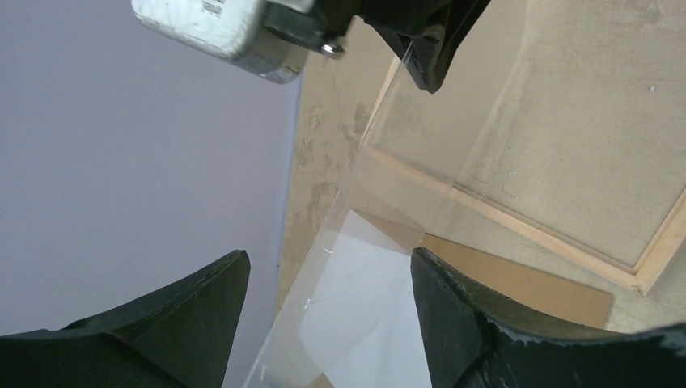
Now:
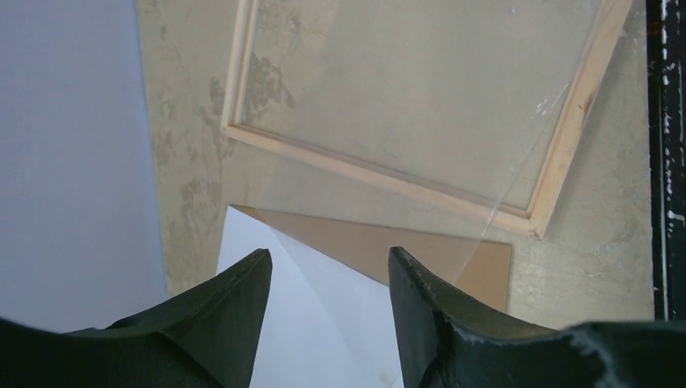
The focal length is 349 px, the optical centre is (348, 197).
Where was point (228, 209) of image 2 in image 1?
[349, 212]
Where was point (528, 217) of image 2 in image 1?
[634, 274]
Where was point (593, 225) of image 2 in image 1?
out of view
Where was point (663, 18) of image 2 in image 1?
out of view
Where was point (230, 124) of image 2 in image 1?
[369, 144]
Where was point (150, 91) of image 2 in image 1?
[303, 105]
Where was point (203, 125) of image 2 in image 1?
[343, 140]
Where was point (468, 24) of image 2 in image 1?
[604, 95]
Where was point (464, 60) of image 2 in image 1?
[594, 125]
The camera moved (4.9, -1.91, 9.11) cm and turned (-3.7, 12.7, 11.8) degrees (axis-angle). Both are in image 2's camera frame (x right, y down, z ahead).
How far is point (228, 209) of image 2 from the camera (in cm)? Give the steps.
In image 1: (349, 212)
Lens distortion: small
Without the rotation = (349, 212) rotated by (3.7, -12.7, -11.8) degrees = (272, 197)
Shift in x = 272 - 228 = 44 px
Pixels from centre = 272 - 348 = -76 px
Depth = (focal length · move right - pixels from centre · move ahead) / shift = (349 · 4.9 - (-76) · 9.11) / 44 = (1710.1 - (-692.36)) / 44 = 2402.46 / 44 = 54.6 cm
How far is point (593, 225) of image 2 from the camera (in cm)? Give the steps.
In image 1: out of view, so can't triangulate
Depth ≈ 31.1 cm
